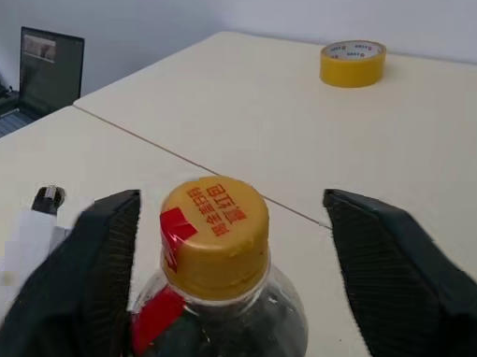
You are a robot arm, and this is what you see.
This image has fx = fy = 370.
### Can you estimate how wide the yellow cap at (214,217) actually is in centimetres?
2.5

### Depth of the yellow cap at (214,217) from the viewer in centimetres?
8.9

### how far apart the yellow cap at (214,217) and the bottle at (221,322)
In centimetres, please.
3.2

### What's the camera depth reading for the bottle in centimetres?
9.9

